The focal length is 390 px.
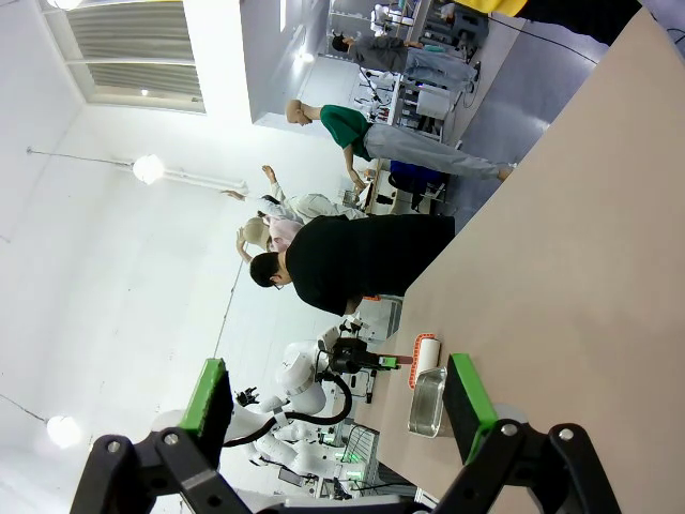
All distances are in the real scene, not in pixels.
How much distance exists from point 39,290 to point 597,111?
4484 millimetres

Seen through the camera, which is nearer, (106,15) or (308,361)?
(308,361)

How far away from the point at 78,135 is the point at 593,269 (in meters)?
4.649

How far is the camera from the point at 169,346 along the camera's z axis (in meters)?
3.554

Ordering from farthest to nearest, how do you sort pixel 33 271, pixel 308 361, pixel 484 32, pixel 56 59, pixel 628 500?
pixel 484 32, pixel 33 271, pixel 56 59, pixel 308 361, pixel 628 500

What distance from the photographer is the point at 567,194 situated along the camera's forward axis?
18.14 inches

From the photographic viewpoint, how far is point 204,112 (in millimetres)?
3822

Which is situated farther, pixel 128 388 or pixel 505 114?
pixel 128 388

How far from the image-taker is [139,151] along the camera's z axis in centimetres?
399.9

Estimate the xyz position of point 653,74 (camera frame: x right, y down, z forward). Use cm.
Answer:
(34.1, -20.9, 28.9)

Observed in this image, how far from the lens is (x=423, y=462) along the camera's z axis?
28.84 inches

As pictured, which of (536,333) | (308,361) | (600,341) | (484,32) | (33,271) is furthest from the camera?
(484,32)

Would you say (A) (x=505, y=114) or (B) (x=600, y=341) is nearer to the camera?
(B) (x=600, y=341)

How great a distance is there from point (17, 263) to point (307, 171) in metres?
3.239

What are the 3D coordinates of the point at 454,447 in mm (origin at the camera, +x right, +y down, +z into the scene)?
(195, 323, 615)

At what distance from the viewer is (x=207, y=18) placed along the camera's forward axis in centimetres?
265.4

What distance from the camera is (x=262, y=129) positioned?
12.584 feet

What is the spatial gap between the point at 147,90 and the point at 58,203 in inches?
63.88

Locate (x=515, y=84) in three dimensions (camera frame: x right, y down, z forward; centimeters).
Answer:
(136.8, -143.7, 265.5)

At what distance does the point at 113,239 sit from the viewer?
373.8 centimetres

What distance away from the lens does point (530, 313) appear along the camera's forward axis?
50.1 centimetres

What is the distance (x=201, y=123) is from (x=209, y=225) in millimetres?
1119

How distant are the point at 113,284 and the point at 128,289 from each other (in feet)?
0.619
